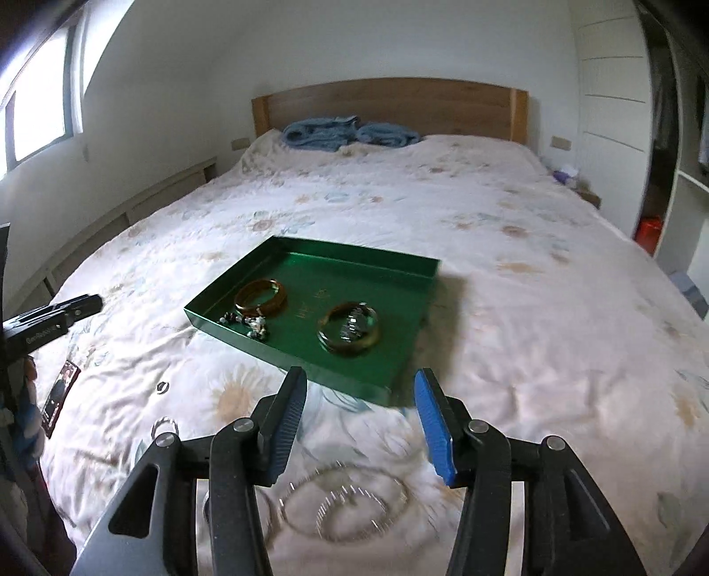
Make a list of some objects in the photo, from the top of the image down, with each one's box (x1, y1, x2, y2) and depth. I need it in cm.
1. wooden headboard: [252, 78, 528, 144], 131.6 cm
2. blue folded cloth: [283, 116, 358, 152], 125.9 cm
3. blue folded cloth: [356, 123, 421, 148], 124.0 cm
4. green tray: [185, 236, 439, 405], 41.0 cm
5. brown bangle: [234, 279, 287, 317], 34.8 cm
6. brown bangle: [317, 301, 380, 355], 29.0 cm

